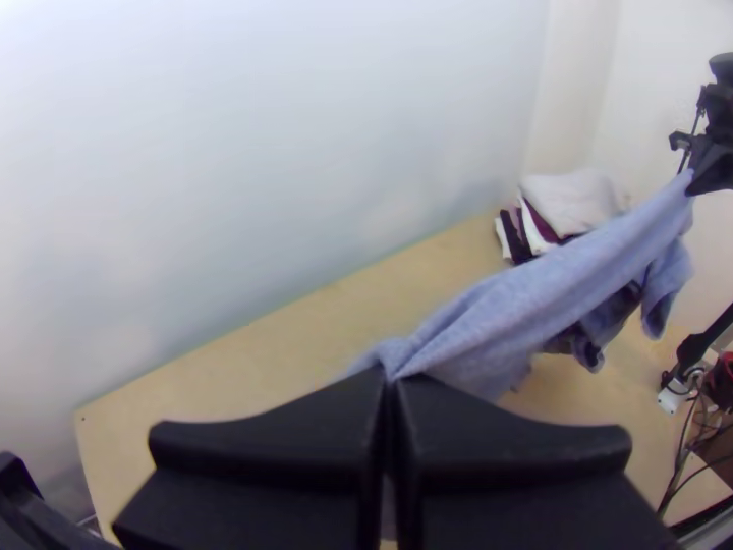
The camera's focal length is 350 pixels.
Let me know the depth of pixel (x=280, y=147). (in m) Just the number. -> 0.550
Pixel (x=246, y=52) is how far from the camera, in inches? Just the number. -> 16.6
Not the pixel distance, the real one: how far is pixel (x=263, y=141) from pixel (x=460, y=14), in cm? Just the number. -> 52.4
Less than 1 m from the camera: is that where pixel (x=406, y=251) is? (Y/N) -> Y
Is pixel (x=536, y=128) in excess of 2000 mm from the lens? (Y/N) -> N
